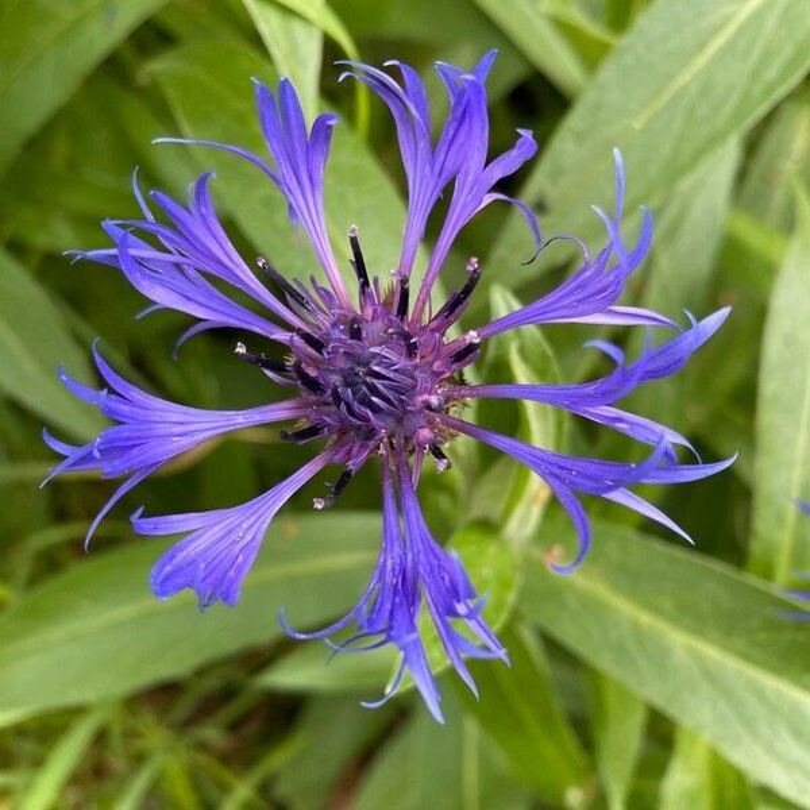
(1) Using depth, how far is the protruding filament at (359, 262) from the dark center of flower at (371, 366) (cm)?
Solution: Approximately 1.6 cm.
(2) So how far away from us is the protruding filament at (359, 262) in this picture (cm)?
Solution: Roughly 15.3 cm from the viewpoint.
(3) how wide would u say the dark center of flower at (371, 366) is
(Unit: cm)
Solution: Approximately 2.2 cm.
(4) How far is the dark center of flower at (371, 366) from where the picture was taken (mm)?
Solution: About 141 mm.
